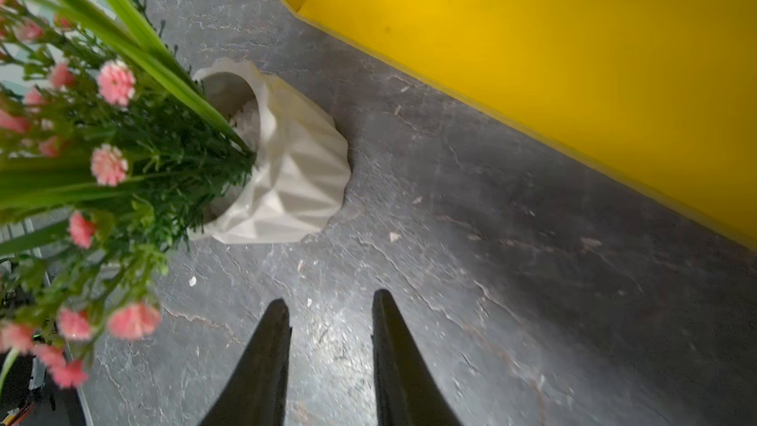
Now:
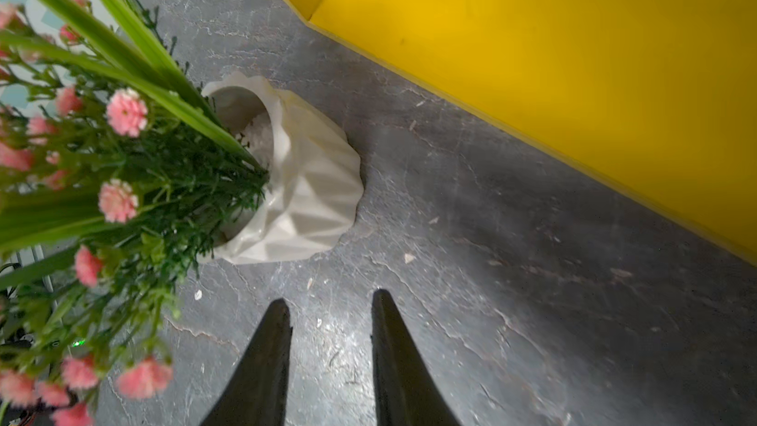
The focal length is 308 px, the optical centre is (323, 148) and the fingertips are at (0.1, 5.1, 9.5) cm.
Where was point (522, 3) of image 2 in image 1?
out of view
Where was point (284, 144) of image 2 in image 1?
[270, 124]
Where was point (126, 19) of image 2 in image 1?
out of view
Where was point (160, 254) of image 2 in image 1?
[150, 217]
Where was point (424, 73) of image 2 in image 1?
[408, 60]
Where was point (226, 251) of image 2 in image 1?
[215, 227]
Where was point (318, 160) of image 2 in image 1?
[304, 141]
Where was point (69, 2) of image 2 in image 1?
out of view
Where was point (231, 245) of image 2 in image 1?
[220, 221]
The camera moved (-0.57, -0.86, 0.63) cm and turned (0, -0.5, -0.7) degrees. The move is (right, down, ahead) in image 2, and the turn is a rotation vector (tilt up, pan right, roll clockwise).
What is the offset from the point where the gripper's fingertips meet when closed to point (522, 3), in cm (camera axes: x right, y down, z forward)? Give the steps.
Same point in image 1: out of view, so can't triangulate
Depth: about 16.3 cm
Right of the camera: about 10.5 cm
Down from the camera: about -7.1 cm
From the fingertips = (right, down, depth) - fingertips = (10.5, -7.1, 16.3) - (0.1, 5.1, 9.5) = (10.4, -12.2, 6.8) cm
If I closed now, would that point be between the fingertips? no
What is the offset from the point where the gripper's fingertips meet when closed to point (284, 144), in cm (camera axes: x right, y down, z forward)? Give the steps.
Same point in image 1: (270, 124)
Lens distortion: small, but non-square pixels can throw off triangulation
Depth: about 13.2 cm
Right of the camera = (x - centre x) * depth / focal length = (284 - 323) * 13.2 / 308 = -1.7 cm
Down from the camera = (y - centre y) * depth / focal length = (144 - 148) * 13.2 / 308 = -0.2 cm
From the fingertips = (right, down, depth) - fingertips = (-1.7, -0.2, 13.2) - (0.1, 5.1, 9.5) = (-1.8, -5.3, 3.7) cm
If I closed now, would that point be between the fingertips? no
